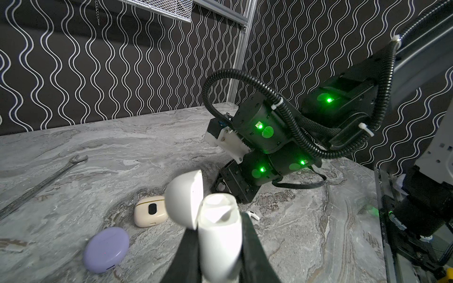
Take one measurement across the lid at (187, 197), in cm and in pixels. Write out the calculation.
Physical span ≈ 1.9 cm
Edge pixels: (164, 192), (201, 200)
Span in pixels = sqrt((201 - 164)^2 + (200 - 192)^2) = 38 px
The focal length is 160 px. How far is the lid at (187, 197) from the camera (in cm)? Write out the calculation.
Distance = focal length * physical span / span in pixels = 160 * 1.9 / 38 = 8.0 cm
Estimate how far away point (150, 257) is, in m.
0.224
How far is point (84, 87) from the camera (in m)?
0.462
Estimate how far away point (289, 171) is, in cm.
22.6
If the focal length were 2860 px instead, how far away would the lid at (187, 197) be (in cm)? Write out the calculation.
Distance = focal length * physical span / span in pixels = 2860 * 1.9 / 38 = 143.0 cm
